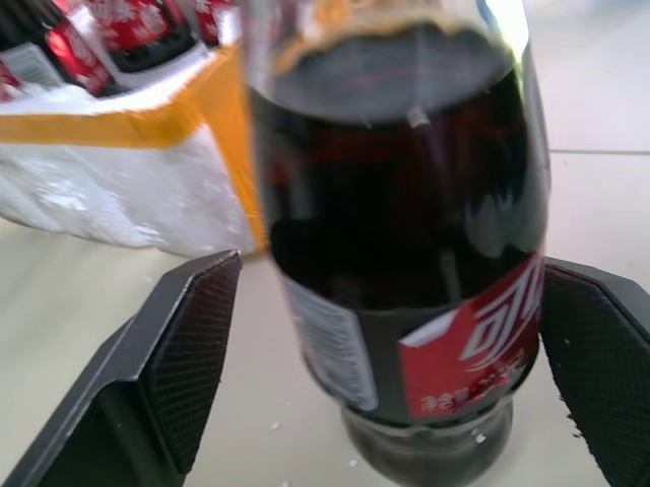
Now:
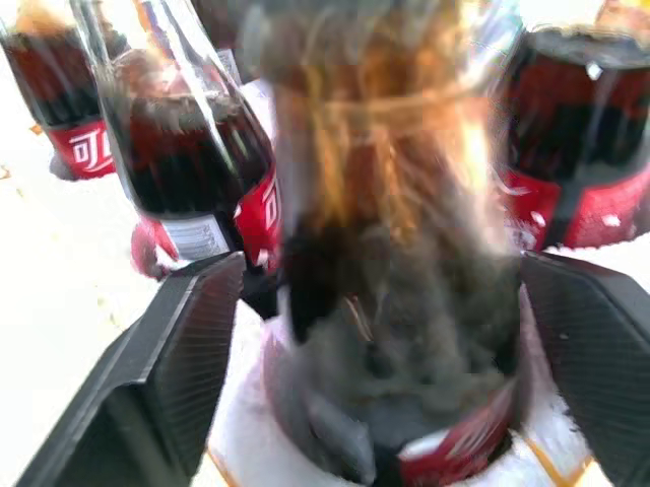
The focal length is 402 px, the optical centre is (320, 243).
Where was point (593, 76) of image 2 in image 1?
out of view
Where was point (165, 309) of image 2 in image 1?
on the gripper
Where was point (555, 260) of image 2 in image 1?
on the gripper
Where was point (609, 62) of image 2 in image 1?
out of view
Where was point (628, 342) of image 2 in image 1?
on the gripper
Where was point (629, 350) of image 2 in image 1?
on the gripper
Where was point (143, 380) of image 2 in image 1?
on the gripper
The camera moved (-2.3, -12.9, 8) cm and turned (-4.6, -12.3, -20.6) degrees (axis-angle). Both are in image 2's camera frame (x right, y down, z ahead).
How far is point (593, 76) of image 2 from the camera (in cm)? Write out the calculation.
Same point in image 1: out of view, so can't triangulate
Depth ~ 10.7 cm
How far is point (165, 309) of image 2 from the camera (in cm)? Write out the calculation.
Same point in image 1: it moves with the camera, so can't triangulate
Depth ~ 6.6 cm
